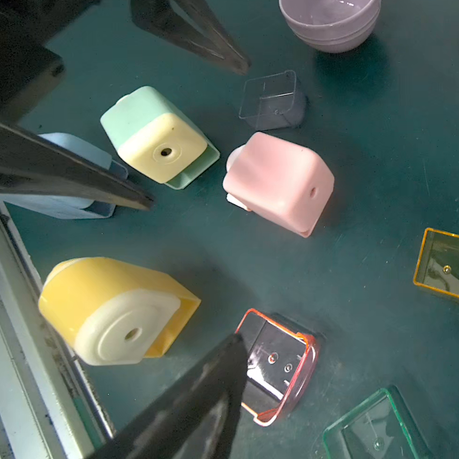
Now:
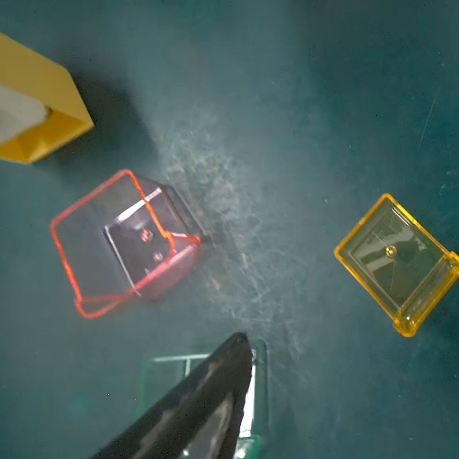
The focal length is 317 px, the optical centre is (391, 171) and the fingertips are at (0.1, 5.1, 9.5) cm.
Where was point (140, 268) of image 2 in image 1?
[281, 382]
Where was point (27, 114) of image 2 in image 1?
[172, 305]
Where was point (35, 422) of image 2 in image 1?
out of view
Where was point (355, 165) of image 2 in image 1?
[395, 228]
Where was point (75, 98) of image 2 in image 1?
[183, 289]
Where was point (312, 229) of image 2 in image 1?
[387, 285]
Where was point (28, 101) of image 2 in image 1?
[170, 296]
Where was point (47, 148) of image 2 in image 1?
[173, 337]
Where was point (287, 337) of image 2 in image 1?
[407, 370]
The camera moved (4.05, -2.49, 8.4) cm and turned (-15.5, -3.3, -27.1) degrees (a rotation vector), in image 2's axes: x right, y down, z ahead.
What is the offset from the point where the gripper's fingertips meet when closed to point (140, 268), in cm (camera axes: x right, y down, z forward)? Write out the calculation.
In image 1: (281, 382)
Lens distortion: small
Corrected for the turn = (281, 382) rotated by (15.5, 3.3, 27.1) degrees = (256, 217)
Disparity in x = 256 - 140 = 116 px
Pixels from centre = 256 - 391 = -135 px
Depth = (focal length * move right - pixels from centre * move ahead) / disparity = (317 * 4.05 - (-135) * 8.4) / 116 = (1283.85 - (-1134)) / 116 = 2417.85 / 116 = 20.8 cm
Right of the camera ~ -16.5 cm
Down from the camera ~ 6.0 cm
Offset = (right, down, depth) - fingertips = (-16.5, 6.0, 20.8) - (0.1, 5.1, 9.5) = (-16.6, 0.9, 11.3) cm
Would the fingertips close on that exact spot? no
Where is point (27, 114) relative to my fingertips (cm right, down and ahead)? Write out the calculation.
In image 1: (172, 305)
Lens distortion: small
Corrected for the turn = (172, 305) rotated by (15.5, 3.3, 27.1) degrees = (189, 112)
Disparity in x = 189 - 27 = 162 px
Pixels from centre = 189 - 391 = -202 px
Depth = (focal length * move right - pixels from centre * move ahead) / disparity = (317 * 4.05 - (-202) * 8.4) / 162 = (1283.85 - (-1696.8)) / 162 = 2980.65 / 162 = 18.4 cm
Right of the camera ~ -21.2 cm
Down from the camera ~ -3.1 cm
Offset = (right, down, depth) - fingertips = (-21.2, -3.1, 18.4) - (0.1, 5.1, 9.5) = (-21.3, -8.2, 8.9) cm
Would the fingertips close on that exact spot? no
